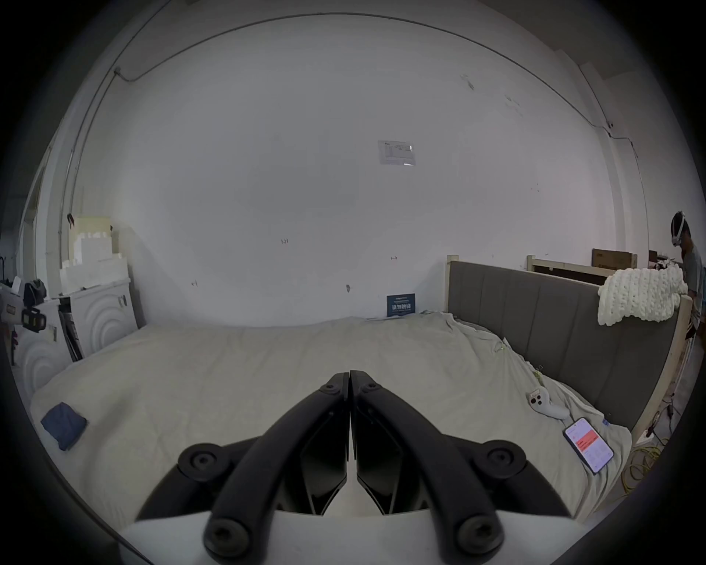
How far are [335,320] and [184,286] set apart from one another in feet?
3.331

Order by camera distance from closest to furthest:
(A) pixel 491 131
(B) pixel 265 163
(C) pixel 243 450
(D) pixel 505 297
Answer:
1. (C) pixel 243 450
2. (D) pixel 505 297
3. (B) pixel 265 163
4. (A) pixel 491 131

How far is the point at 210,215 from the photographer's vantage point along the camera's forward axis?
1020 mm

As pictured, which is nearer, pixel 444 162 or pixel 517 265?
pixel 444 162

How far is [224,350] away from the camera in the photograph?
0.769m

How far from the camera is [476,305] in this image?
839mm

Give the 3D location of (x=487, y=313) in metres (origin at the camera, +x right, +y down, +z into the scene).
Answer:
(0.563, 0.128, 0.759)

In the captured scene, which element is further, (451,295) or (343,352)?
(451,295)

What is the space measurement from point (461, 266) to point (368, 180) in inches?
27.09

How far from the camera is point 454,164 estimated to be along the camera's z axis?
1.111m

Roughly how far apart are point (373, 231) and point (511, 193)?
1.130 m

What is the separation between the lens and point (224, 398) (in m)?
0.474

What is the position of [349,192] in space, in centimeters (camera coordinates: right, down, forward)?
(-2.2, -50.2, 109.2)

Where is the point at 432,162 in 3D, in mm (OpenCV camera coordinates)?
(488, -747, 1100)

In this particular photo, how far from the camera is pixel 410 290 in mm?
1214

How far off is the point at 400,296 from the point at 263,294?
0.802 metres

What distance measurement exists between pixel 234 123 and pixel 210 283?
102.9 centimetres

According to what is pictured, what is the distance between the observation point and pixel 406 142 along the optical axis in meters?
1.064

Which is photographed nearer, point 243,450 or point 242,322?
point 243,450

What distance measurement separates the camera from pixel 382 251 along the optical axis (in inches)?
45.79

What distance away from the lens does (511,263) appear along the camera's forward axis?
4.146 feet

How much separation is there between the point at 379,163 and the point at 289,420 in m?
1.267

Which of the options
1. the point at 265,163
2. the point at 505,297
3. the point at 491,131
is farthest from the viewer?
the point at 491,131
